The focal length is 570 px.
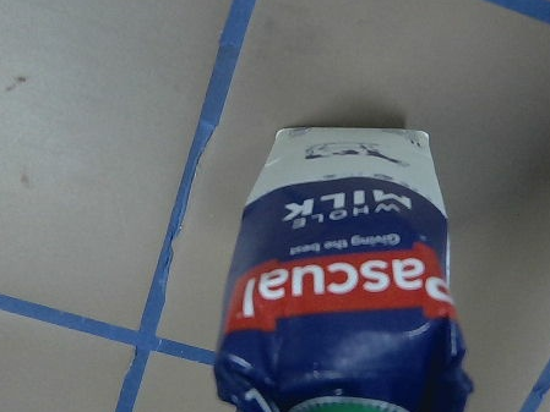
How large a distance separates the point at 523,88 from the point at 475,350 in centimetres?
15.6

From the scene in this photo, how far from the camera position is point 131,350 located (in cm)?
34.1

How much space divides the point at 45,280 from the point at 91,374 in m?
0.067

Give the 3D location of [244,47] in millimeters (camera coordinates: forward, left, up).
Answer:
(273, 15, 76)

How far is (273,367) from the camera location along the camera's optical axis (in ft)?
0.456

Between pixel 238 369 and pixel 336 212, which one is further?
pixel 336 212

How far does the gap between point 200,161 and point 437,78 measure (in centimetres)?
12.6

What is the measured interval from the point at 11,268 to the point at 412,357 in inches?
10.11

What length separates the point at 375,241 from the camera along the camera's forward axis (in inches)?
6.28

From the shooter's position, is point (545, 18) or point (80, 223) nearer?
point (545, 18)

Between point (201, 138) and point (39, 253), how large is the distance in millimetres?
113

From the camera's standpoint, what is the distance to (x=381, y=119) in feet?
0.932

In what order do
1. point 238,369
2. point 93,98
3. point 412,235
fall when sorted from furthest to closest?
1. point 93,98
2. point 412,235
3. point 238,369

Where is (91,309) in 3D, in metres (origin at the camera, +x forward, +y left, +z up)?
(0.331, 0.105, -0.059)

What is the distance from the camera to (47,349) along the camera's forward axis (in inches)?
13.44

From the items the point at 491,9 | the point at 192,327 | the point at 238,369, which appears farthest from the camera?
the point at 192,327

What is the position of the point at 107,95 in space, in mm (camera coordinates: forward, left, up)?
(284, 83, 54)

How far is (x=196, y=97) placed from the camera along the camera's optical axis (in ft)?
0.926

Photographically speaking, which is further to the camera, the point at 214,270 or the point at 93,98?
the point at 214,270

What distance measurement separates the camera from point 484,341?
0.333 metres

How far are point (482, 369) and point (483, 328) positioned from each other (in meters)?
0.030

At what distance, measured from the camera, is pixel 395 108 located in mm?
282

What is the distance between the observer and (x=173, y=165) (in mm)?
296
